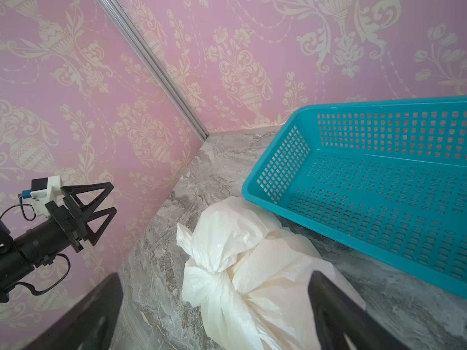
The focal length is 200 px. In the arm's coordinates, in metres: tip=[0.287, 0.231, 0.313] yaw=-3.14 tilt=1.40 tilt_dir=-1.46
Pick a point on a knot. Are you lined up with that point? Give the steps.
Knot: pixel (214, 270)
Spot straight below the gripper: below the image
Error right in the image ~ -0.093 m
Error up in the image ~ 0.096 m
Image right, in the arm's axes = (cos(yaw), sin(yaw)) = (cos(-3.14), sin(-3.14)) = (-1.000, -0.002)
Image up, in the arm's axes = (-sin(yaw), cos(yaw)) = (0.002, -1.000)
Move = error right * image right + error up * image up = -0.093 * (-1.000, -0.002) + 0.096 * (0.002, -1.000) = (0.093, -0.096) m
New position = tip + move = (0.287, 0.231) + (0.093, -0.096) = (0.380, 0.135) m
Length of the move = sqrt(0.093**2 + (-0.096)**2) = 0.134 m
Lined up (within 0.02 m)? 0.134 >= 0.02, so no
